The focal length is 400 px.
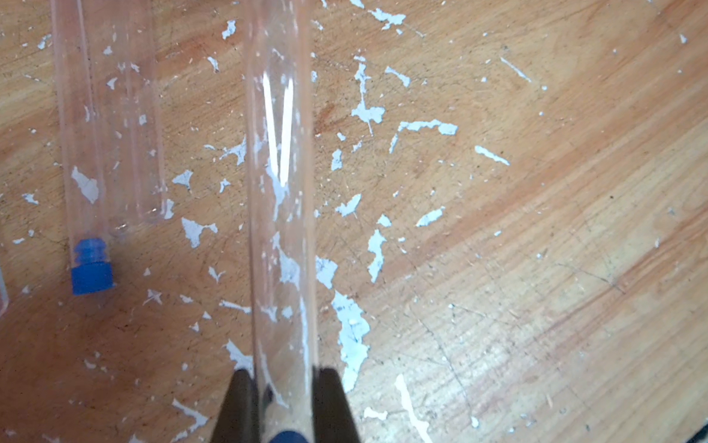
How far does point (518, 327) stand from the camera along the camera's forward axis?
8.44 inches

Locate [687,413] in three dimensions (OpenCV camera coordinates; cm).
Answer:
(15.2, 8.2, 22.9)

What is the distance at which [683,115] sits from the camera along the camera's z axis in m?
0.26

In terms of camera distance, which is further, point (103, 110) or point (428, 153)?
point (428, 153)

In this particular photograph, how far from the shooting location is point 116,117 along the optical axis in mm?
176

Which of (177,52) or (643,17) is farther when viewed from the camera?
(643,17)

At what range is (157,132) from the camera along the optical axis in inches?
7.10

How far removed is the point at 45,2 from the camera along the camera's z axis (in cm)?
17.5

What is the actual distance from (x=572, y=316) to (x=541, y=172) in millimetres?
68

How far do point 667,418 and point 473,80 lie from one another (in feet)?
0.57

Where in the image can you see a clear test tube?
(278, 163)

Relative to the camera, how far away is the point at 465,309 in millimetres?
209

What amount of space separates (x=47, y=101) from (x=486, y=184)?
0.22 metres

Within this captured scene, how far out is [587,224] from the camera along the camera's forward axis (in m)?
0.23

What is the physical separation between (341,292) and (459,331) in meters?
0.06

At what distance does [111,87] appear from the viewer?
0.581 ft

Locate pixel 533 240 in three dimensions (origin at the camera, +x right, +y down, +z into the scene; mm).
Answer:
(88, 7, 222)

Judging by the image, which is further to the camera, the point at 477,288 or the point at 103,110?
the point at 477,288
